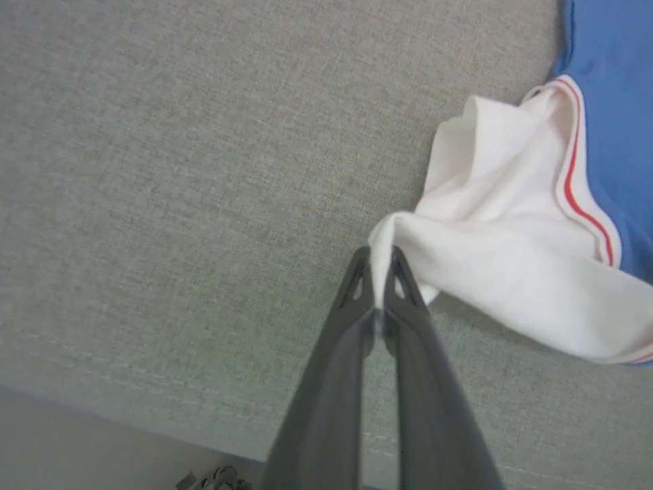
Query: Looking at this photo, is the surface at (516, 229) farther from the camera than the surface at (642, 153)?
Options: No | Yes
Result: No
Query: How far is the surface at (403, 191) from where the picture was taken?
Options: 0.13m | 0.02m | 0.07m | 0.04m
Result: 0.13m
Query: How far is the surface at (292, 108) from where the picture was taken?
Options: 0.07m | 0.13m
Result: 0.13m
Query: In this picture, how far from the camera is the surface at (188, 416)?
Options: 0.20m | 0.12m
Result: 0.12m
Query: Distance from camera to the surface at (463, 89): does it exceed 0.06m?
Options: No | Yes
Result: Yes
Query: how far away is the surface at (188, 416) from the surface at (642, 153)
Options: 0.37m | 0.16m | 0.24m | 0.57m
Result: 0.24m
Query: I'd like the distance from the camera to the surface at (504, 439).
Options: 0.06m | 0.03m | 0.01m | 0.14m
Result: 0.14m
